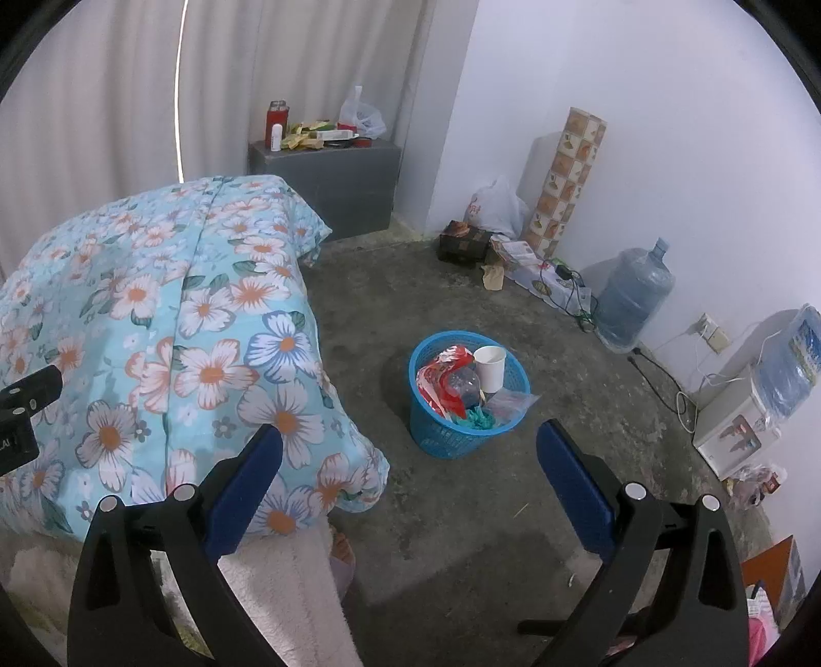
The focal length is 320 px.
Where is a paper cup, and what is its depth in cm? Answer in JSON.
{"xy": [488, 357], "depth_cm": 67.9}
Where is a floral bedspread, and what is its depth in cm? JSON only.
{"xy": [167, 304], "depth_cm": 24.0}
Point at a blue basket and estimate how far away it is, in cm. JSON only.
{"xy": [443, 438], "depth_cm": 60.4}
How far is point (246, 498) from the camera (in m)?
0.077
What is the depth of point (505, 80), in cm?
94.5
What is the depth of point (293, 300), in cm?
29.4
